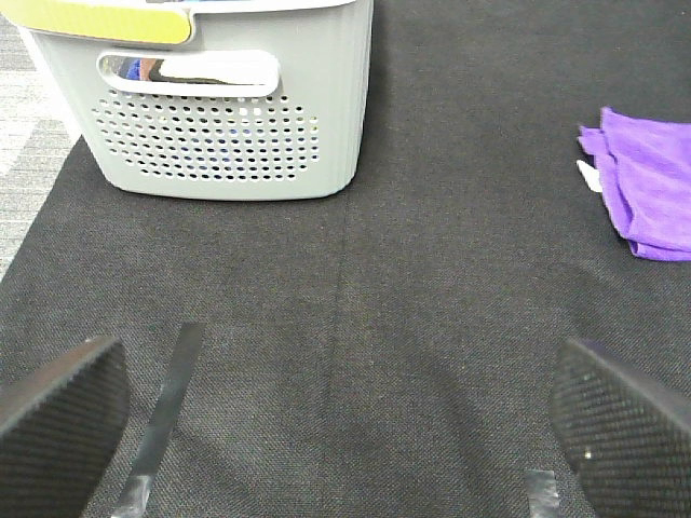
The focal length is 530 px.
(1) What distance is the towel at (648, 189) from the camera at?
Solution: It's roughly 17.7 in from the lens.
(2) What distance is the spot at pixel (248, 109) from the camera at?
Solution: It's roughly 15.2 in from the lens.
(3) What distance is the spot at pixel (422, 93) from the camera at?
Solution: It's roughly 22.1 in from the lens.
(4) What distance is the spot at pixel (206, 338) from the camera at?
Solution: It's roughly 15.4 in from the lens.
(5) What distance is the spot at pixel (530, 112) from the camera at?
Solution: It's roughly 21.1 in from the lens.
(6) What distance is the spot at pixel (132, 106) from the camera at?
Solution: It's roughly 15.4 in from the lens.
